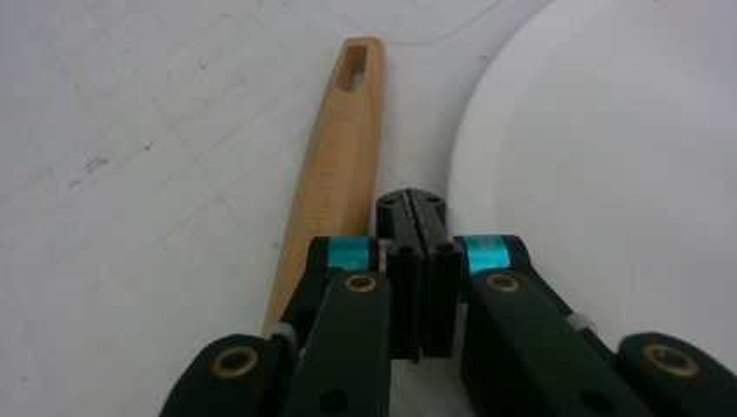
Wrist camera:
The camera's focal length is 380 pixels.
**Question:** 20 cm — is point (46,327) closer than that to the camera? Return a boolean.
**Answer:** true

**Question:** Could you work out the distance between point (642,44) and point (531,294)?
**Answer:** 9.8 cm

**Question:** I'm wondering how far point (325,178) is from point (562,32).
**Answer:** 9.0 cm

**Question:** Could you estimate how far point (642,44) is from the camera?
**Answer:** 11.4 cm

